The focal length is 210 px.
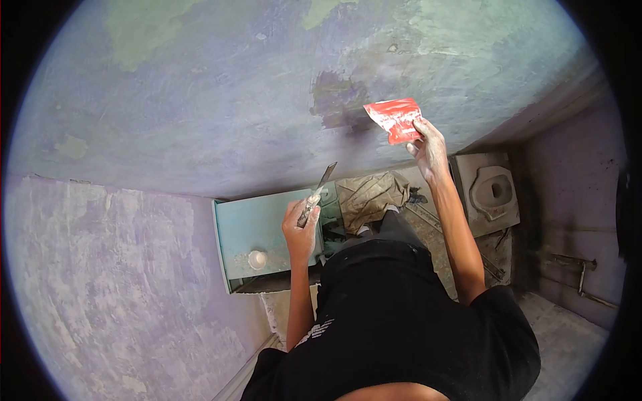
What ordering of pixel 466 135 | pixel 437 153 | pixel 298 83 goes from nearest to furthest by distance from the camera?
pixel 437 153
pixel 298 83
pixel 466 135

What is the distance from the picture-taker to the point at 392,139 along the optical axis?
358 mm

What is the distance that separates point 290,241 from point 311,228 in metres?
0.053

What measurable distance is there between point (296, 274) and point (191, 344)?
86.2cm

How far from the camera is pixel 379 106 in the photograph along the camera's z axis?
37.9cm

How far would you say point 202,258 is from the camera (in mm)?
1037

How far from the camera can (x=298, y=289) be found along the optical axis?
16.59 inches

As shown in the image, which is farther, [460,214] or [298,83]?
[298,83]

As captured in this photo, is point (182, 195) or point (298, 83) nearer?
point (298, 83)

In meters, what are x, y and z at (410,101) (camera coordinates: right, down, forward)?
(0.203, -0.242, 0.377)

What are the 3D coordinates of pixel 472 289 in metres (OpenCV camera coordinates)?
(0.290, 0.148, 0.285)

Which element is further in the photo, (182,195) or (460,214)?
(182,195)

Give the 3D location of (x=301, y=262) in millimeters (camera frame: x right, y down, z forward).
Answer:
(-38, 111, 426)

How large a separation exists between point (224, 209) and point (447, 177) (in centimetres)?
110.0

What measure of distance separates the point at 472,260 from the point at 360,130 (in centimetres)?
54.5

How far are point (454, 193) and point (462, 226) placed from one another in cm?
6.6

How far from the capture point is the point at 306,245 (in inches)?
16.53

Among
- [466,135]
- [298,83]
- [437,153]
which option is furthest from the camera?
[466,135]

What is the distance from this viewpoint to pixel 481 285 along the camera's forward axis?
288 mm

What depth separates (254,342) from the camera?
49.27 inches

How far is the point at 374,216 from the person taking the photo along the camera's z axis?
4.677ft

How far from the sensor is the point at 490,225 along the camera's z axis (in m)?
1.095

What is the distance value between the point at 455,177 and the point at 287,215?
1.405 m
